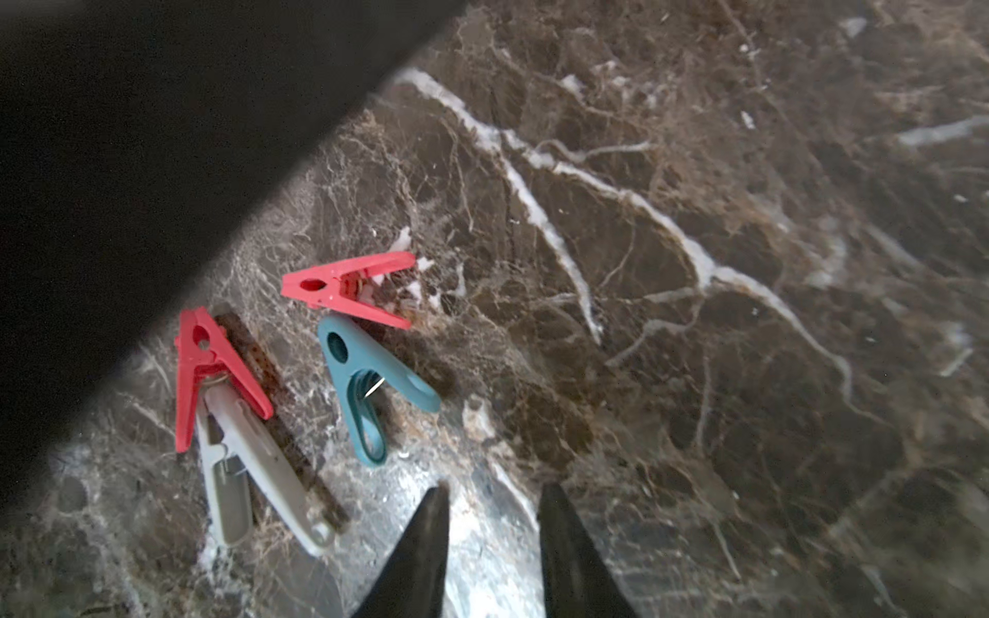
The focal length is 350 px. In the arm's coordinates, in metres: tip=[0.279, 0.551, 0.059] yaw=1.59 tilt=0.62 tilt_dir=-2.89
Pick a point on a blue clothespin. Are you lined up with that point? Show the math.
Blue clothespin: pixel (358, 361)
Spot straight below the gripper: (511, 463)
Error right in the image: about -0.056 m
Error up in the image: about 0.036 m
Image right, in the arm's axes = (cos(yaw), sin(yaw)) = (cos(1.59), sin(1.59)) = (-0.019, 1.000)
Image up, in the arm's axes = (-sin(yaw), cos(yaw)) = (-1.000, -0.019)
Move = error right * image right + error up * image up = -0.056 * (-0.019, 1.000) + 0.036 * (-1.000, -0.019) = (-0.035, -0.057) m
New position = tip + move = (0.279, 0.551) + (-0.035, -0.057) = (0.244, 0.494) m
Distance to move = sqrt((-0.035)^2 + (-0.057)^2) = 0.067 m
Lined up (within 0.02 m)? 0.067 >= 0.02, so no
